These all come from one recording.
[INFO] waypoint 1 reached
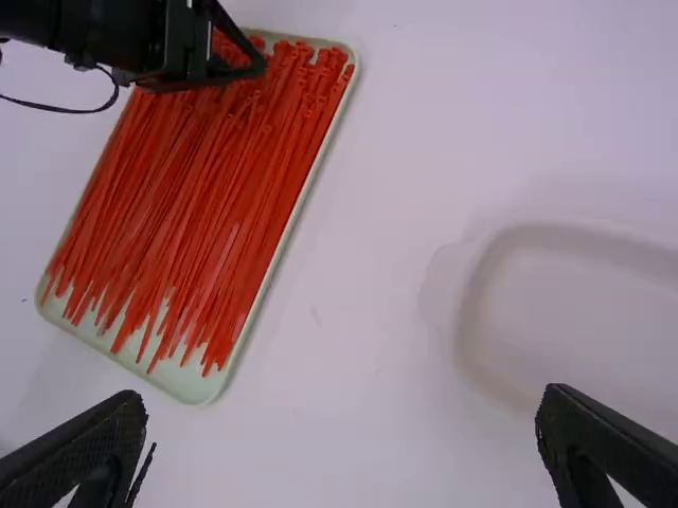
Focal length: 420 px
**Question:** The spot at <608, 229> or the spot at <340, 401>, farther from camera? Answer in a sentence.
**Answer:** The farther one is the spot at <340, 401>.

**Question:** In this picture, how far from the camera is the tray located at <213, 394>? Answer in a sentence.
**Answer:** The depth is 14.5in.

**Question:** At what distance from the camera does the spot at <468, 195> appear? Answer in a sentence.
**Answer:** It's roughly 13.7in from the lens.

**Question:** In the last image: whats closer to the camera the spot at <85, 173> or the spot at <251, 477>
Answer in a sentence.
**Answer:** The spot at <251, 477> is the nearer one.

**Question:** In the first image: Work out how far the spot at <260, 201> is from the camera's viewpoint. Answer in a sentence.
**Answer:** It's roughly 15.6in from the lens.

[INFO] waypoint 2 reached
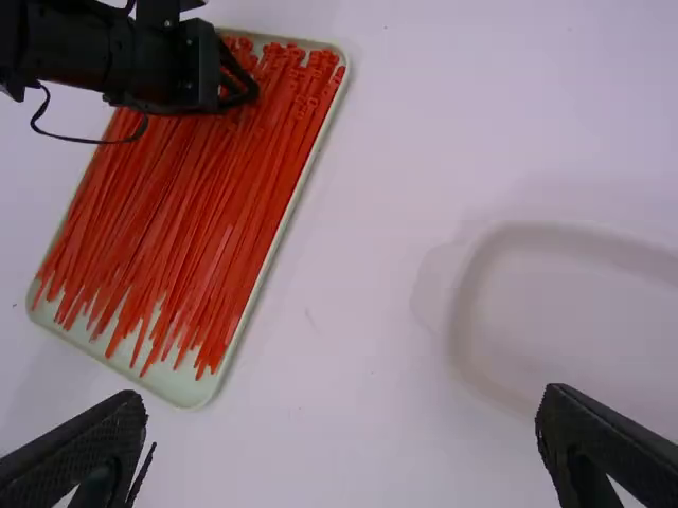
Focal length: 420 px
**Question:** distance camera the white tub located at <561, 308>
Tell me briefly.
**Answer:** Close to 12.1in.

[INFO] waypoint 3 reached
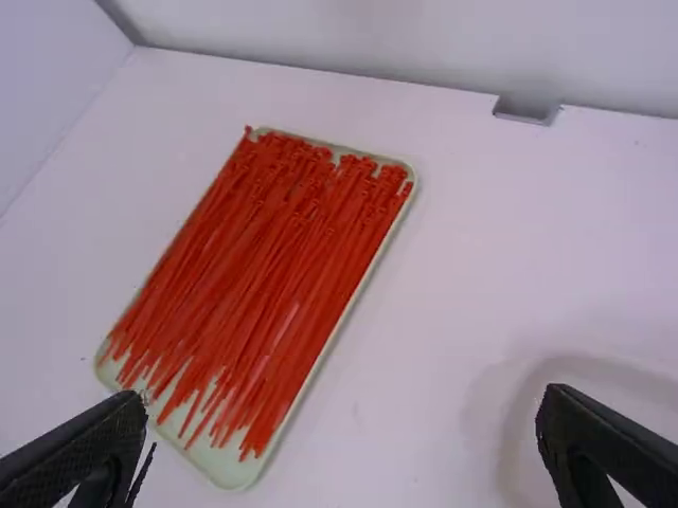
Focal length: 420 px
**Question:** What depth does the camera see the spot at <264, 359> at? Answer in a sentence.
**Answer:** Its depth is about 16.5in.

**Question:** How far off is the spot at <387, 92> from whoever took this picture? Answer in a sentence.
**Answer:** It's about 21.0in away.

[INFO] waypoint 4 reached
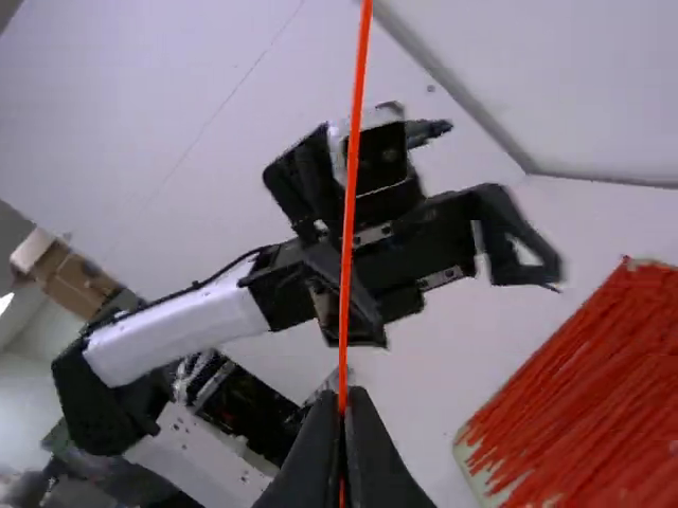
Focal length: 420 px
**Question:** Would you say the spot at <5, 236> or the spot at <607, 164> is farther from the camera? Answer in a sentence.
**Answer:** The spot at <5, 236> is more distant.

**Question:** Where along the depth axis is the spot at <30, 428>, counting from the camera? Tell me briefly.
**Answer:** About 160.1in from the camera.

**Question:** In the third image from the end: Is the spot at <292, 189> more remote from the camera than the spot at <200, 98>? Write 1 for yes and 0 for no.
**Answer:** 1

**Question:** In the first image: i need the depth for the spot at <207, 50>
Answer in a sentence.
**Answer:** It's 12.1in away.

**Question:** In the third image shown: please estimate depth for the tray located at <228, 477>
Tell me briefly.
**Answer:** 15.2in from the camera.

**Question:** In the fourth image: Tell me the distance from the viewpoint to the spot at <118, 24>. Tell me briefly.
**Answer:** 30.4in, roughly.

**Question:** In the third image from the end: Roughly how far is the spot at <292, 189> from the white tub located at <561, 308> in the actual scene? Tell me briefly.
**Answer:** approx 9.7in

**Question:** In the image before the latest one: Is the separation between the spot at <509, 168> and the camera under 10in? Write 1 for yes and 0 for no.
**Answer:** 0

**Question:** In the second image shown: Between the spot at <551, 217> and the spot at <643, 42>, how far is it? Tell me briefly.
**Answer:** Close to 6.5in.

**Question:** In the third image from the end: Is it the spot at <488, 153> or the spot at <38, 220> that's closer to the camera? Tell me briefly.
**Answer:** Should be the spot at <488, 153>.

